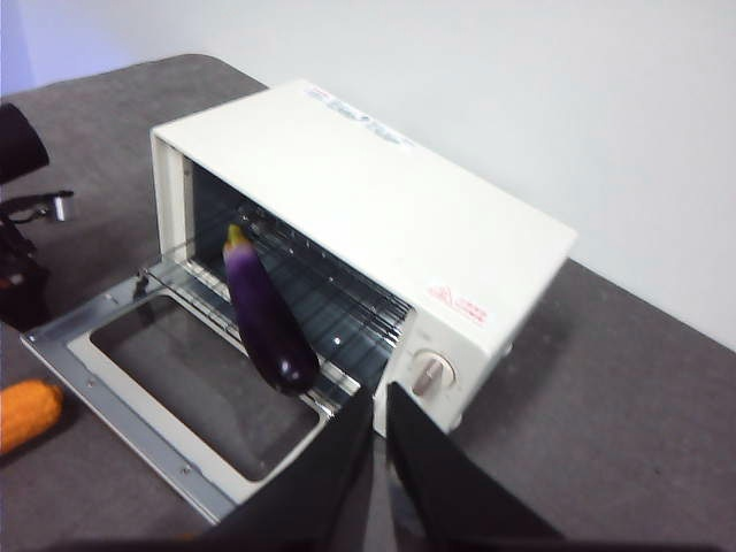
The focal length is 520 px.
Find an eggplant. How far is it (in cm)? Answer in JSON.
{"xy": [267, 316], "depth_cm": 45.2}
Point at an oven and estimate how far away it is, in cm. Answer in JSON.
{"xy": [381, 197], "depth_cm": 46.9}
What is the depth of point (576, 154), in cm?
74.1
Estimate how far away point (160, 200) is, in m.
0.524
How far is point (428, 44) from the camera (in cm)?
78.2
